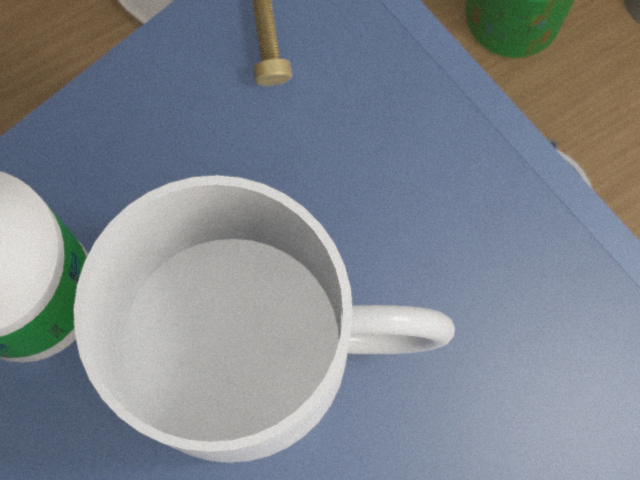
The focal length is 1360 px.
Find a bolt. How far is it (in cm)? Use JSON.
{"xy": [269, 48], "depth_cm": 53.9}
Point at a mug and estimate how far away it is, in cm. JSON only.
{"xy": [227, 319], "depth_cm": 52.5}
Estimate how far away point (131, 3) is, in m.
1.02
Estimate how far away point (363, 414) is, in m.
0.52
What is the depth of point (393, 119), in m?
0.55
